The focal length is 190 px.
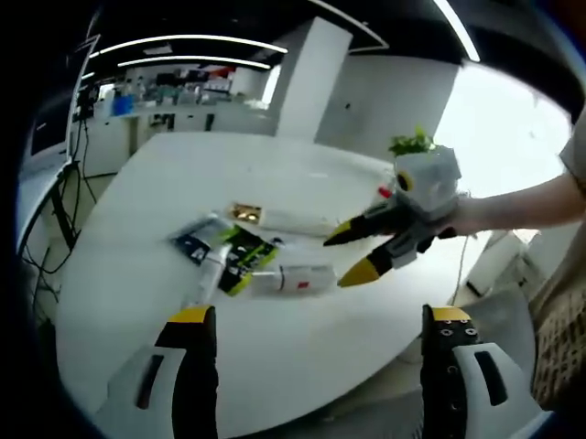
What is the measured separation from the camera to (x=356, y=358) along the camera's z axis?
194 mm

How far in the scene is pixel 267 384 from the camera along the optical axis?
14.5cm

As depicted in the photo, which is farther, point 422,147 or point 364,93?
point 364,93

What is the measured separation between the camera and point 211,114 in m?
1.697

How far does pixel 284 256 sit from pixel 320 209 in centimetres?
20.2

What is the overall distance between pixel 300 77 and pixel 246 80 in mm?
3291

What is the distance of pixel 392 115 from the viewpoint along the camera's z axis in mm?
2332

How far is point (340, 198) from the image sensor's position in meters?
0.583

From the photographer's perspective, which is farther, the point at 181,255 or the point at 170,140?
the point at 170,140

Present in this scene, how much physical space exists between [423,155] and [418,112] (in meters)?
2.694

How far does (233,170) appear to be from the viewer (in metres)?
0.534

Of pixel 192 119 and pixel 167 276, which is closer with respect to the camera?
pixel 167 276

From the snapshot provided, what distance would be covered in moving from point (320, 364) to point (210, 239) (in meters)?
0.245

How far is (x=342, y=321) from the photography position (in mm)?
240

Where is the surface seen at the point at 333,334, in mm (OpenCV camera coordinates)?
(28, 140, 219)

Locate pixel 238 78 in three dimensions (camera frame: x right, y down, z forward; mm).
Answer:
(-2017, -4056, 3935)

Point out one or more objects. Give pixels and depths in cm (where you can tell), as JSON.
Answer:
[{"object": "small clear packet", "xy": [194, 242]}, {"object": "green plant", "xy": [412, 143], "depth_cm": 90.7}, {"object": "white tube", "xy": [298, 221], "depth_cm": 37.3}, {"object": "white bottle", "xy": [295, 280], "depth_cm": 25.0}, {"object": "black-and-green sachet", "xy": [243, 258], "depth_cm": 27.8}, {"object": "round white table", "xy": [137, 283]}]

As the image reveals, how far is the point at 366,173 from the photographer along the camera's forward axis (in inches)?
38.98
